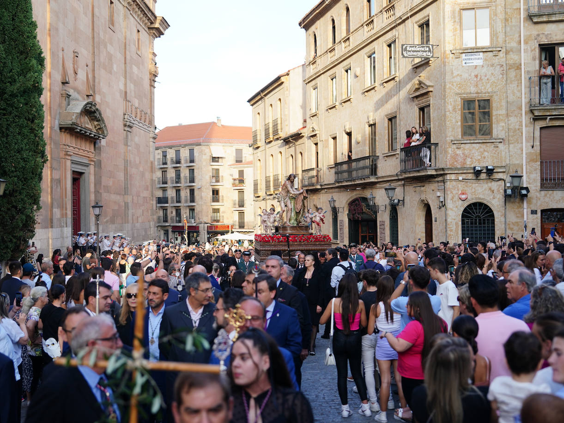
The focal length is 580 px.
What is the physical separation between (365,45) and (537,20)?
10.1 m

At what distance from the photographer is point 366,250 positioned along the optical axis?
11818mm

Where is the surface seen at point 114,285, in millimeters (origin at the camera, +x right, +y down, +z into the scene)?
(-2683, 1179, 9193)

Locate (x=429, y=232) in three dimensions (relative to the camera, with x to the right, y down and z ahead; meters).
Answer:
(6.18, 0.88, 24.22)

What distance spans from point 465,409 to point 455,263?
335 inches

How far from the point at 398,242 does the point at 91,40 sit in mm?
16375

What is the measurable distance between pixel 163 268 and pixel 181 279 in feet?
4.32

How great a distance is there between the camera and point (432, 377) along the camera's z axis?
11.3ft

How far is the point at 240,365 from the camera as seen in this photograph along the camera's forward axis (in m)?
3.13

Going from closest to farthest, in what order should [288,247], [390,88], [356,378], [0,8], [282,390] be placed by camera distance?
[282,390]
[356,378]
[0,8]
[288,247]
[390,88]

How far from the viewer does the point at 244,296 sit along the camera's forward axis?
441 centimetres

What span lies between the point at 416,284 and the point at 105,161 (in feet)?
75.9

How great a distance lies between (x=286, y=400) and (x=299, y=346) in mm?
2321

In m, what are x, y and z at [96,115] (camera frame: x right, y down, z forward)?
(-7.50, -3.88, 23.24)

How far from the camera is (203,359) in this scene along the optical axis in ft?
16.1

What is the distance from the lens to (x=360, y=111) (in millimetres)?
31055

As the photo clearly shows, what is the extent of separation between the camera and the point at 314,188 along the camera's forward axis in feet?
121

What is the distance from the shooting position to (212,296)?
18.3 ft

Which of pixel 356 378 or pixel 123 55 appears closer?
pixel 356 378

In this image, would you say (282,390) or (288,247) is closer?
(282,390)

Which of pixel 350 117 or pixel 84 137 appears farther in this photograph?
pixel 350 117

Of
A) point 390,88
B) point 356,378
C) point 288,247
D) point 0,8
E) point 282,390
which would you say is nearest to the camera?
point 282,390

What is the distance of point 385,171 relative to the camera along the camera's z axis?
28.1m
